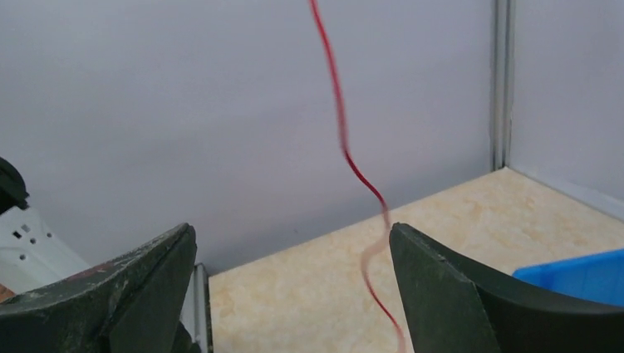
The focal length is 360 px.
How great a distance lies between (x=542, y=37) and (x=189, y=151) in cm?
69.0

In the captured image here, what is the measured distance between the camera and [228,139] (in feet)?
2.205

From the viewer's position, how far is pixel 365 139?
2.482ft

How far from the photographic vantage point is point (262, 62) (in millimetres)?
638

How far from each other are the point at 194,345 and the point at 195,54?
46.0 cm

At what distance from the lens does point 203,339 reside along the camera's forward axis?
22.58 inches

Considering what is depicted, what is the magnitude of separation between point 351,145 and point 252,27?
30.0 cm

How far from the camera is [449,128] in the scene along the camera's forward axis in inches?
31.80

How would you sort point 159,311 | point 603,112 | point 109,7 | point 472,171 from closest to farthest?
point 159,311 < point 109,7 < point 603,112 < point 472,171

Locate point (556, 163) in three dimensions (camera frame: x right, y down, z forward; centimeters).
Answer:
(50.2, -2.7, 74.3)

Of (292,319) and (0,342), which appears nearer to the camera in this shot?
(0,342)

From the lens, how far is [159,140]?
636 mm

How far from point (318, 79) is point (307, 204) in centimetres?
26.3

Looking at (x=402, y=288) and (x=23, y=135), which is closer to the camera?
(x=402, y=288)

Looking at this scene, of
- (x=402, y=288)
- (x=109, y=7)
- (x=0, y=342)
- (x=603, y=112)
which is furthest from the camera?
(x=603, y=112)

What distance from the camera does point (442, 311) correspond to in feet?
0.322

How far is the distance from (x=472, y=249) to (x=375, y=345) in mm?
253

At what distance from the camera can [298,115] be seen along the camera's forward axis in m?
0.695

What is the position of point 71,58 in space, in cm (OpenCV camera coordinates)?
(-37.6, -18.4, 54.7)

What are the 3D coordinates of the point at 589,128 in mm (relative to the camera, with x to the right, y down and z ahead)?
(500, -87, 652)

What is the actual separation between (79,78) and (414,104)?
617 millimetres

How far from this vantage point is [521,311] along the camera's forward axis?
0.064 metres

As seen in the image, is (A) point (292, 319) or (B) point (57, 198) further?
(B) point (57, 198)
